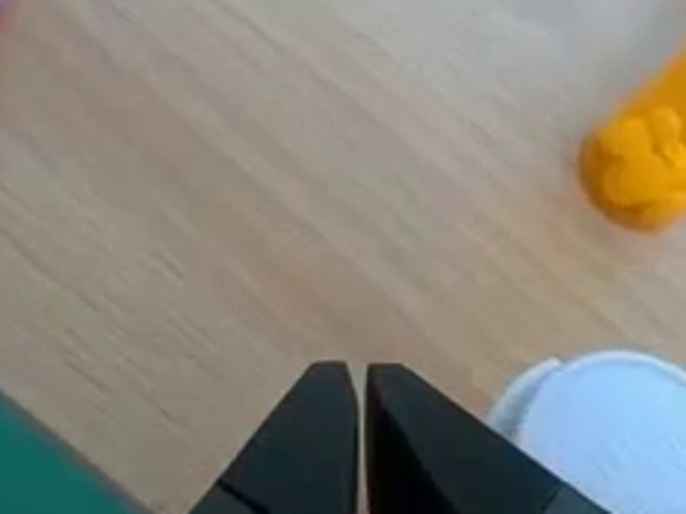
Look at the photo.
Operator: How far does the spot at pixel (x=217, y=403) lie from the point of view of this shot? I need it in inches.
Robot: 5.6in.
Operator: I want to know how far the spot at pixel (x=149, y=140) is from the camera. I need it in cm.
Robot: 15.5cm.
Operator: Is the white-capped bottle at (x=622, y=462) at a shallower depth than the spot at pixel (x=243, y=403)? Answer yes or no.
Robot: Yes.
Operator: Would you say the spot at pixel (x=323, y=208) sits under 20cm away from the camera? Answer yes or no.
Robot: Yes.
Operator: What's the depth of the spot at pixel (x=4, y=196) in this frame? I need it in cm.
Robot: 14.4cm.
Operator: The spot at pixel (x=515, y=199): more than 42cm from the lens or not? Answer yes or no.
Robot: No.
